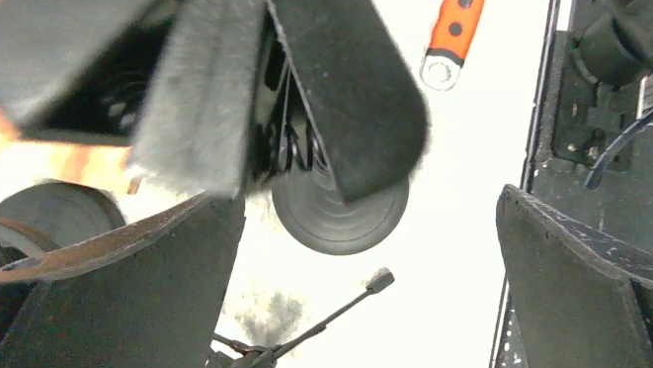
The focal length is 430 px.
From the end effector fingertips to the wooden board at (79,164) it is 29.5 cm.
